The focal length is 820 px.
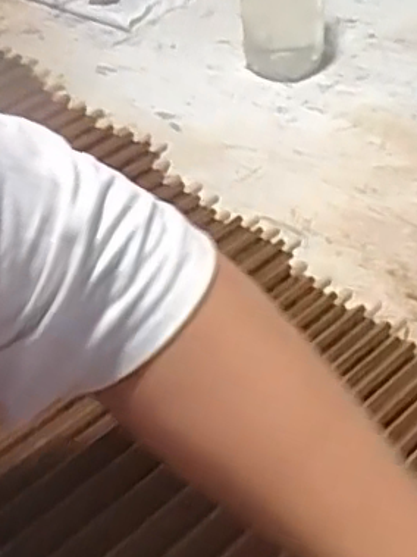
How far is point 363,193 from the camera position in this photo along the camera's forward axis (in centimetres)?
65.0

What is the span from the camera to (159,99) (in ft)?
2.550

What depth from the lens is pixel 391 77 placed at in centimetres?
75.9

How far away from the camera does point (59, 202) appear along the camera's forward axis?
293 millimetres

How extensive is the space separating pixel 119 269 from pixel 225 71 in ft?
1.757

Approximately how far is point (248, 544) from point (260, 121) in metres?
0.427

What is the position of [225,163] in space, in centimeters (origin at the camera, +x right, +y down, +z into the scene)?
(1.5, -9.8, 70.0)

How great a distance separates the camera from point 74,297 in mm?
294

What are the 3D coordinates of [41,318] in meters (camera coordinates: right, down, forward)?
(-0.059, 0.014, 0.294)

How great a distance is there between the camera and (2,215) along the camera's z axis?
279 mm

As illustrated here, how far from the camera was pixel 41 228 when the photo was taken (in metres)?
0.286

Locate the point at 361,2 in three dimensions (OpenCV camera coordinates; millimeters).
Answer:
(161, -290, 852)

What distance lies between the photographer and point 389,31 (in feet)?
2.660

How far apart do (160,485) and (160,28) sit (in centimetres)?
57.4

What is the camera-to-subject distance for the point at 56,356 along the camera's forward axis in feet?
0.997
